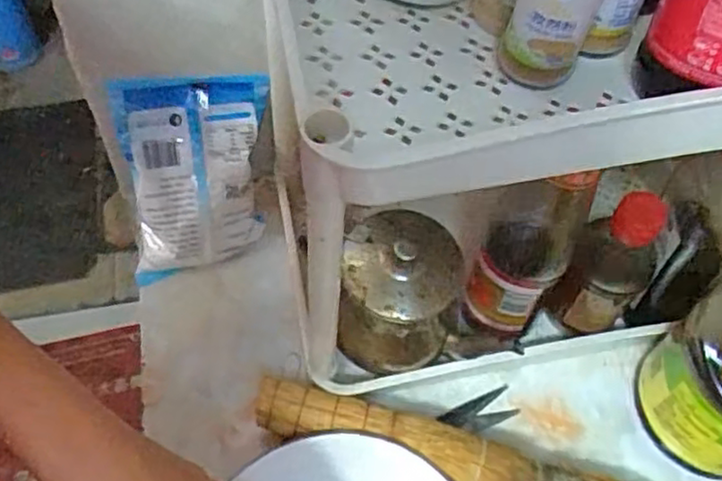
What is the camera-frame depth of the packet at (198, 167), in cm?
54.7
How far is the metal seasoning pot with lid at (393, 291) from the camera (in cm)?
48.0
